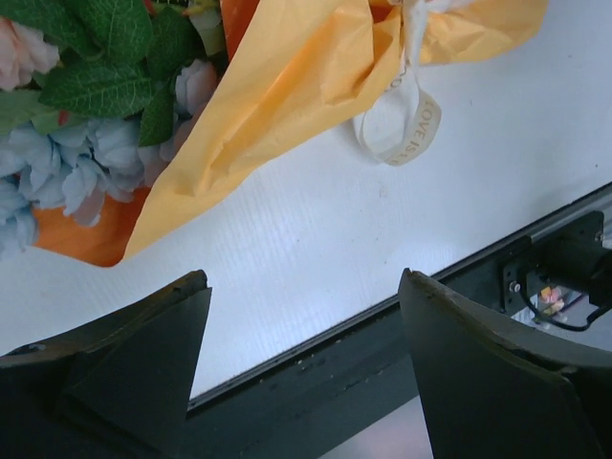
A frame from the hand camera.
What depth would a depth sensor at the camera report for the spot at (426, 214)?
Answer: 38.4 cm.
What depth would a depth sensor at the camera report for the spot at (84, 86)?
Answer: 17.6 cm.
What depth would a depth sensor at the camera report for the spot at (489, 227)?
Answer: 42.7 cm.
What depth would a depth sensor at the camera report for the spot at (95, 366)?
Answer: 7.2 cm.
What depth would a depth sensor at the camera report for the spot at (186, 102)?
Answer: 20.8 cm.
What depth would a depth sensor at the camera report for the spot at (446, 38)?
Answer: 29.4 cm.
